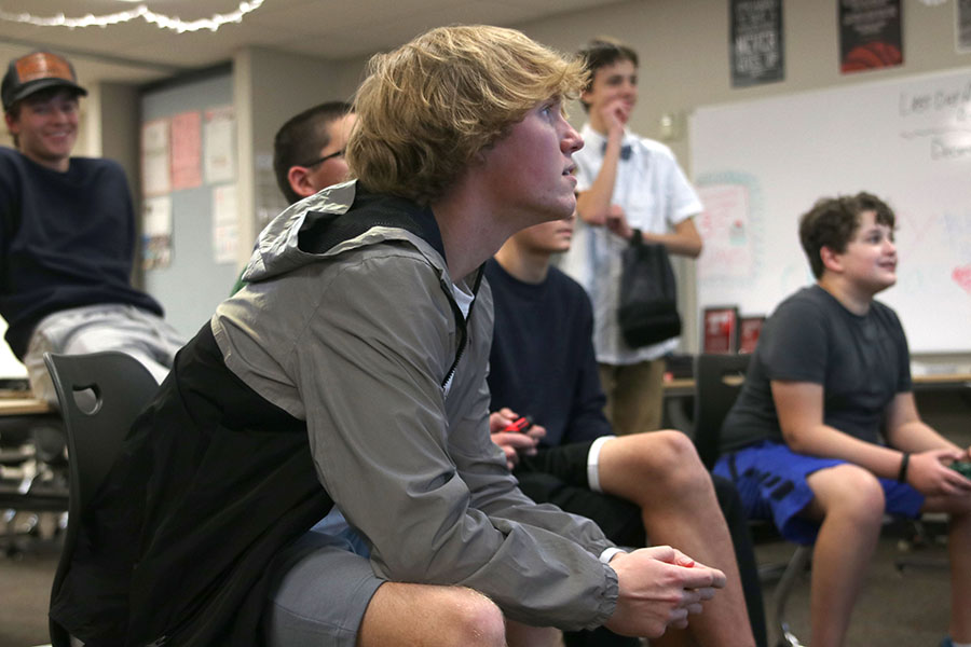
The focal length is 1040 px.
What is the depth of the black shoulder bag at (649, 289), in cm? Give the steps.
Opposite edges: (635, 229), (651, 346)
Real size ≈ 35.1 cm
Size in pixels = √((651 - 635)² + (346 - 229)²) = 118 px
Distance = focal length · real size / size in pixels = 1040 · 35.1 / 118 = 309.4 cm
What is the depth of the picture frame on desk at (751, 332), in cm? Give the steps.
Opposite edges: (751, 316), (751, 353)
Real size ≈ 18.6 cm
Size in pixels = 353 - 316 = 37 px
Distance = focal length · real size / size in pixels = 1040 · 18.6 / 37 = 522.8 cm
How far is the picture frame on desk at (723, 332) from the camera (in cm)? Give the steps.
Opposite edges: (721, 306), (721, 353)
Real size ≈ 24.7 cm
Size in pixels = 353 - 306 = 47 px
Distance = focal length · real size / size in pixels = 1040 · 24.7 / 47 = 546.6 cm
